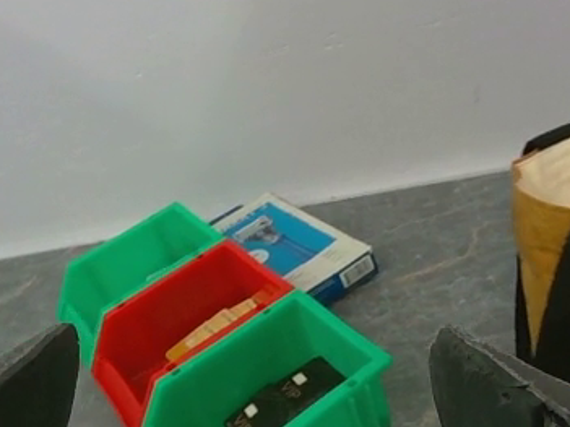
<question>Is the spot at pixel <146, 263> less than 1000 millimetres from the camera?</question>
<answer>yes</answer>
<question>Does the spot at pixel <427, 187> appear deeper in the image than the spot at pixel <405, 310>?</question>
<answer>yes</answer>
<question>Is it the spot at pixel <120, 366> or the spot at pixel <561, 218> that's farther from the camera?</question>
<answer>the spot at pixel <120, 366></answer>
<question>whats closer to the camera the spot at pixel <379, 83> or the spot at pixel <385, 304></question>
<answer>the spot at pixel <385, 304></answer>
